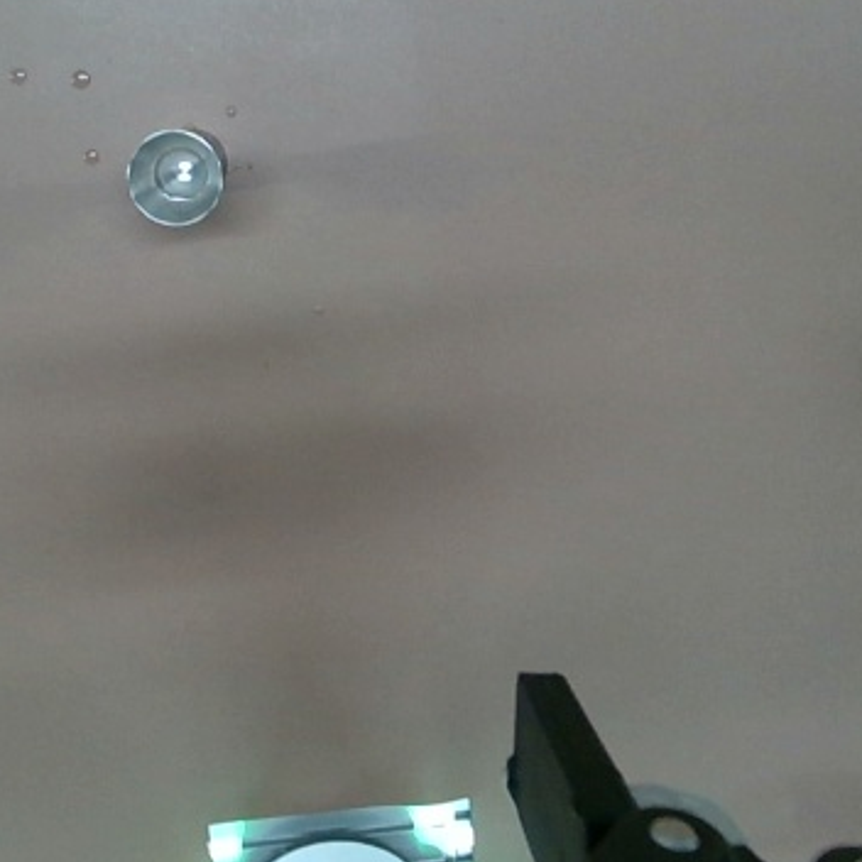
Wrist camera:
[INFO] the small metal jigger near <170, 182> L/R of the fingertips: Left.
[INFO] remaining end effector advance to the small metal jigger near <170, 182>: 320 mm.
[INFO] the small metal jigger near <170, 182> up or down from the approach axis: Up.
